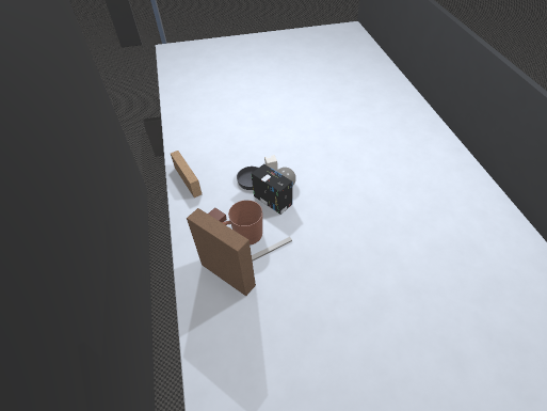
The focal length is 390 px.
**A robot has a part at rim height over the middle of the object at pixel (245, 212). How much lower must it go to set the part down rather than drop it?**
about 3 inches

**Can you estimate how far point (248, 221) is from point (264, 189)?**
about 4 inches

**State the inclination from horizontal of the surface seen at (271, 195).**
about 90 degrees

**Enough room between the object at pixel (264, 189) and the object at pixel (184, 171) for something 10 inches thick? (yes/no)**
no

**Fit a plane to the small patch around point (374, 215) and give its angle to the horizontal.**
about 0 degrees

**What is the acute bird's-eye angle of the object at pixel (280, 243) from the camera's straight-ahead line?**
about 63 degrees

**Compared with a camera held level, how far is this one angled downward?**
about 49 degrees

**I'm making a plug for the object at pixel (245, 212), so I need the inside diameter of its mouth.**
about 3 inches

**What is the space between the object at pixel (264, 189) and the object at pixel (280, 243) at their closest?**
about 3 inches

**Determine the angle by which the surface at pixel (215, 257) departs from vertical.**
about 0 degrees

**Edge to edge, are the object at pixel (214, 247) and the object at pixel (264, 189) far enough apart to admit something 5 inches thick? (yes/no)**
yes

